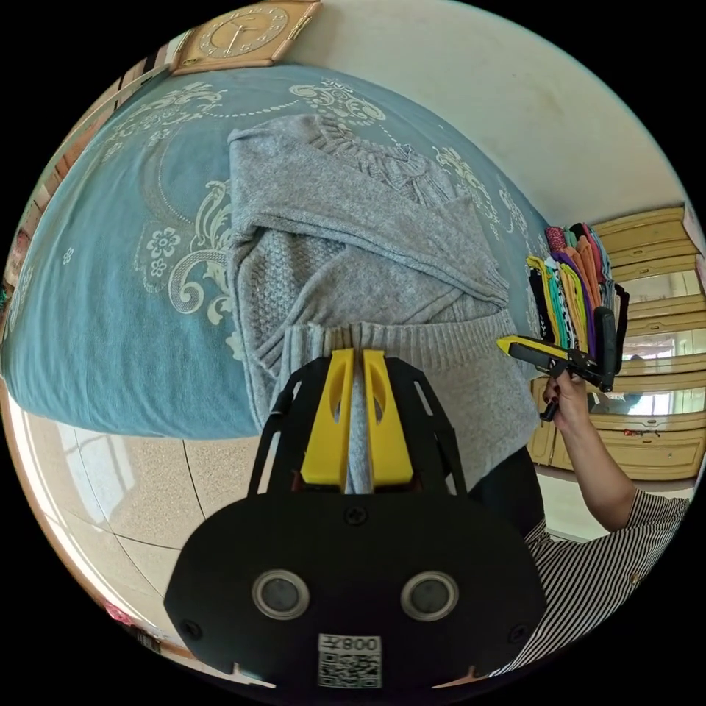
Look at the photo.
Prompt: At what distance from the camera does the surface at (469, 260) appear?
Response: Its depth is about 22.0 cm.

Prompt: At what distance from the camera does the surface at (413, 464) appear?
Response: Its depth is about 6.4 cm.

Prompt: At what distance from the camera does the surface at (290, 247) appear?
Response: Its depth is about 13.4 cm.

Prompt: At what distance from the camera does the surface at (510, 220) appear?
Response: Its depth is about 38.6 cm.

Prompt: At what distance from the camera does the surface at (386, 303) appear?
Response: Its depth is about 16.8 cm.

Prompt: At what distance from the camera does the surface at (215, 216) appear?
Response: Its depth is about 12.1 cm.

